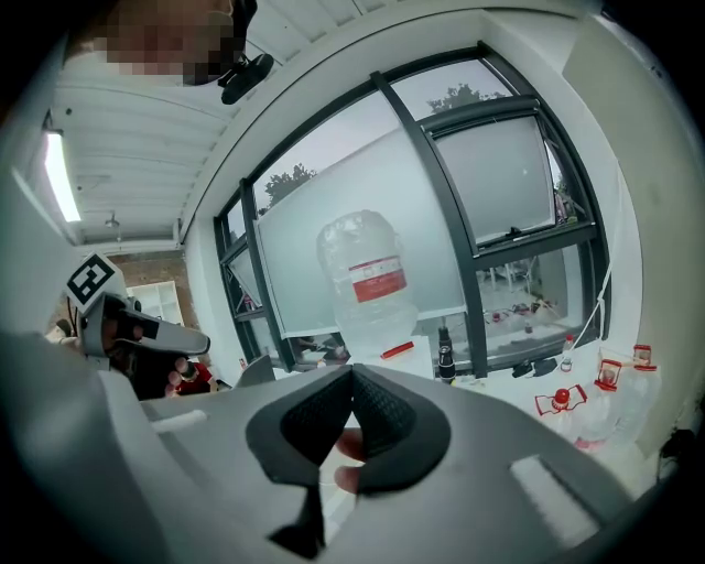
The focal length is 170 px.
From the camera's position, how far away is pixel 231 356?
6.045ft

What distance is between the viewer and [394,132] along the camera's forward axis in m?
0.842

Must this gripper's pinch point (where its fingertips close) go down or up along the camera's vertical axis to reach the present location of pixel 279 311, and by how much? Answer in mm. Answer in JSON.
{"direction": "down", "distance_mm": 244}

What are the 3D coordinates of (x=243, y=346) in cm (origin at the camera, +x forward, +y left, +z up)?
(201.6, 151.4, -90.8)

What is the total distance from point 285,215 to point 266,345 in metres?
1.725

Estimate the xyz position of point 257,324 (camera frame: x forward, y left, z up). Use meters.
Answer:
(2.049, 1.283, -0.578)

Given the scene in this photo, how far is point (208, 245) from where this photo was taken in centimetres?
188.0

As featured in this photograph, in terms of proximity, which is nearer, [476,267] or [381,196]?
[476,267]

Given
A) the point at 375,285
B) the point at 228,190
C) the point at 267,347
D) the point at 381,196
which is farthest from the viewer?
the point at 267,347

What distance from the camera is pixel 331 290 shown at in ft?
1.641

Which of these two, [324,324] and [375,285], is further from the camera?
[324,324]

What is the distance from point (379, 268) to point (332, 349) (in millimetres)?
1270

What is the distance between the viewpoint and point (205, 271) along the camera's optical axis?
179.3 cm

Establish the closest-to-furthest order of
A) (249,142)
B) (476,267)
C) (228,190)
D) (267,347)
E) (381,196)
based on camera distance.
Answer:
(476,267) → (381,196) → (249,142) → (228,190) → (267,347)

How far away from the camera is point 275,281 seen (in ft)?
5.090

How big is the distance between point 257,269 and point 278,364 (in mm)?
1127

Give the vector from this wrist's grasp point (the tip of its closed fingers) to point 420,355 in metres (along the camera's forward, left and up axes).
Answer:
(0.365, -0.222, -0.175)

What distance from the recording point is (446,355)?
0.783m

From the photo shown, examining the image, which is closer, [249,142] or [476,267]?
[476,267]

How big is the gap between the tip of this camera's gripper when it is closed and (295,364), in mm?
1807

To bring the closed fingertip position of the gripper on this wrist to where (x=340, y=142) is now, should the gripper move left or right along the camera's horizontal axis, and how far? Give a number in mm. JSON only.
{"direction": "left", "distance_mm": 72}

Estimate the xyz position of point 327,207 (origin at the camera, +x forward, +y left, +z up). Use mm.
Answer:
(1152, 174, 548)

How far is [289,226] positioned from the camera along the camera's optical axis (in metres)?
1.360

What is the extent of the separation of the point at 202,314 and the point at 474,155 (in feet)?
11.638

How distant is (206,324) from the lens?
199.0cm

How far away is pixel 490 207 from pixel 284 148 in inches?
68.73

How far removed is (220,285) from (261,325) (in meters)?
0.810
